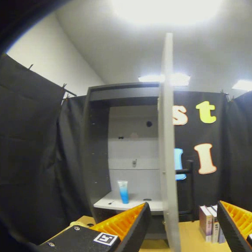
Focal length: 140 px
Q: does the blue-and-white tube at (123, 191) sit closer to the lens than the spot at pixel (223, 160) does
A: yep
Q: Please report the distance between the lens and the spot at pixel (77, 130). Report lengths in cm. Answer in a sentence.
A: The z-distance from the camera to the spot at pixel (77, 130) is 141.9 cm.
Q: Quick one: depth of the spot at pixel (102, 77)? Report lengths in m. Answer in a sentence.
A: From the viewpoint of this photo, the spot at pixel (102, 77) is 3.527 m away.
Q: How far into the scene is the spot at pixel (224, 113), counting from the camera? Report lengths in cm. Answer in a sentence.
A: The range from the camera to the spot at pixel (224, 113) is 116.2 cm.
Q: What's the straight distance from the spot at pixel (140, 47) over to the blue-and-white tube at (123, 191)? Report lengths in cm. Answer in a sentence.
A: The spot at pixel (140, 47) and the blue-and-white tube at (123, 191) are 263.5 cm apart.
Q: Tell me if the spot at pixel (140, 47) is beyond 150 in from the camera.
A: nope
